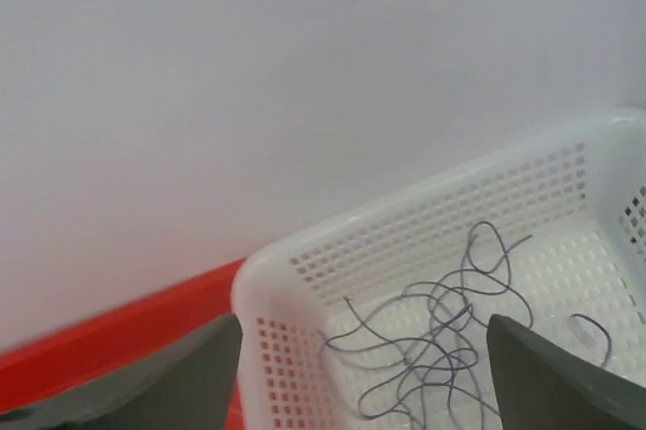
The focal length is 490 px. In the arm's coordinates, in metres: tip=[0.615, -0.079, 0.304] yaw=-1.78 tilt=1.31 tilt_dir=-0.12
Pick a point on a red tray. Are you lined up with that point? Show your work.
Red tray: at (112, 333)
Where the gripper would land if lowered straight down: (473, 426)
Gap right in the image: about -0.344 m
Gap up in the image: about 0.094 m
Image right, in the arm's axes = (cos(yaw), sin(yaw)) = (cos(-1.78), sin(-1.78)) = (-0.208, -0.978)
Image up, in the arm's axes = (-sin(yaw), cos(yaw)) = (0.978, -0.208)
Move = gap right * image right + gap up * image up = -0.344 * (-0.208, -0.978) + 0.094 * (0.978, -0.208) = (0.163, 0.317) m
New position = tip + move = (0.615, -0.079) + (0.163, 0.317) = (0.778, 0.238) m
Distance to move = sqrt(0.163^2 + 0.317^2) = 0.356 m
Lined up (within 0.02 m)? 0.356 >= 0.02, so no
